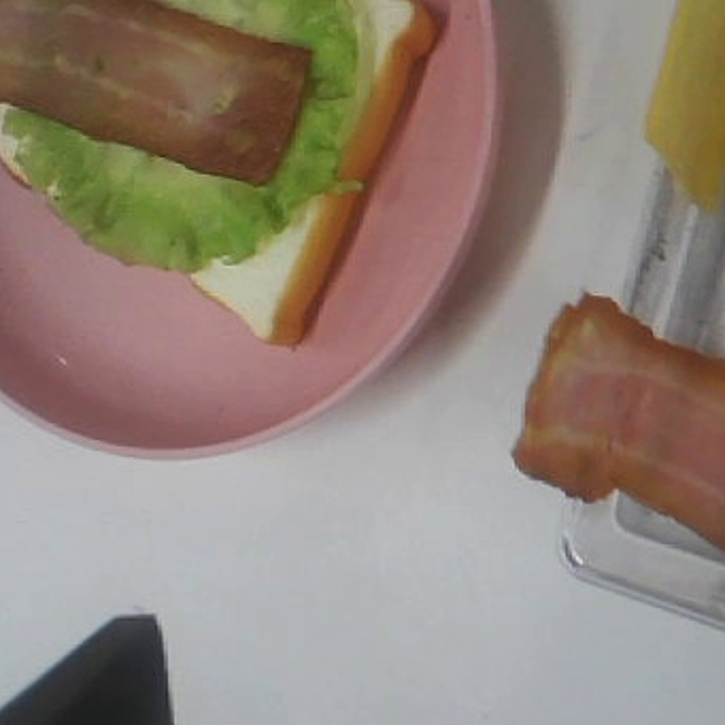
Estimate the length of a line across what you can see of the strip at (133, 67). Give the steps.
True span ~ 4.1 cm
Opposite edges: (111, 138), (155, 3)
Apparent span = sqrt((155 - 111)**2 + (138 - 3)**2) = 142 px
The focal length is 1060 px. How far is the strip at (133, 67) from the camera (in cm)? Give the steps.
Depth = focal length * true span / apparent span = 1060 * 4.1 / 142 = 30.6 cm
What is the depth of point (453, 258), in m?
0.285
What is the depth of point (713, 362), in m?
0.291
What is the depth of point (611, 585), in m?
0.306
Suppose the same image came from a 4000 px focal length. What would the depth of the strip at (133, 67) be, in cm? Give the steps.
Depth = focal length * true span / apparent span = 4000 * 4.1 / 142 = 115.5 cm
